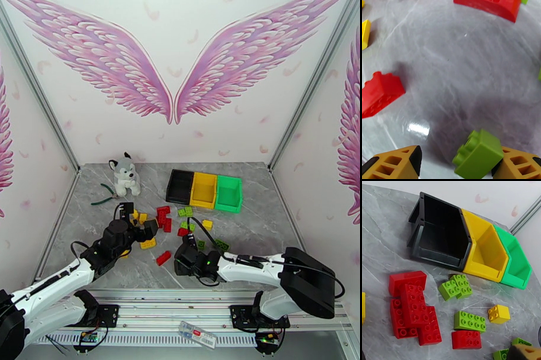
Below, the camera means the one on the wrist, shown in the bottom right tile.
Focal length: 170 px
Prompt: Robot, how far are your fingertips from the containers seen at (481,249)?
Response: around 17.3 in

